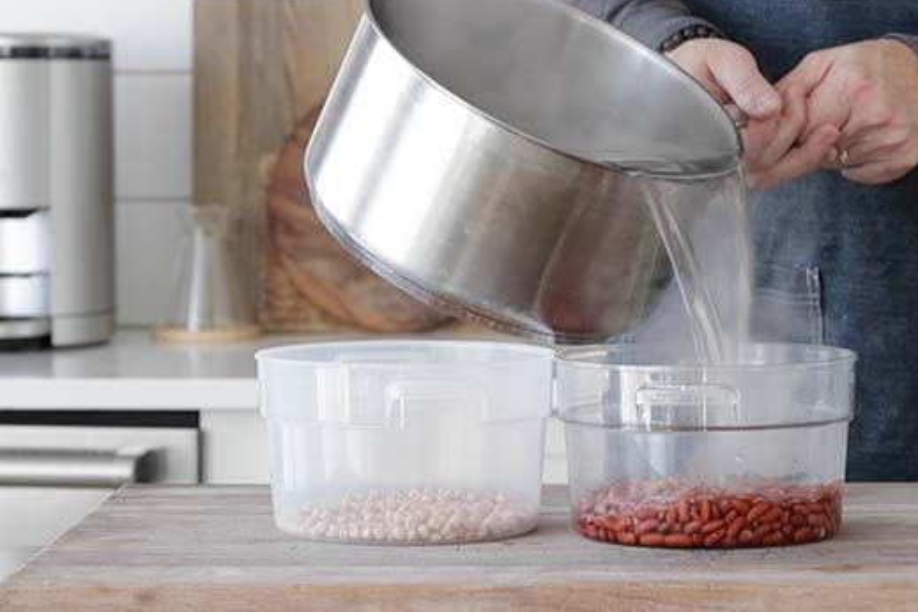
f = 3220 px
> At what distance from the camera does the clear plastic container near x=704, y=446 appear? (Unit: feet) Round it. Number only.
8
> I'm wondering how far pixel x=703, y=421 is from pixel x=329, y=497. (Unit: feet) Round it. Number only.
1
> Camera-to-pixel x=605, y=375 range? (Unit: feet) Round it. Number only.
8
> At what distance from the camera does pixel x=703, y=421 appear? (Unit: feet) Round it. Number only.
8
> Quick one: depth of pixel x=329, y=497? (Unit: feet) Round it. Number only.
8
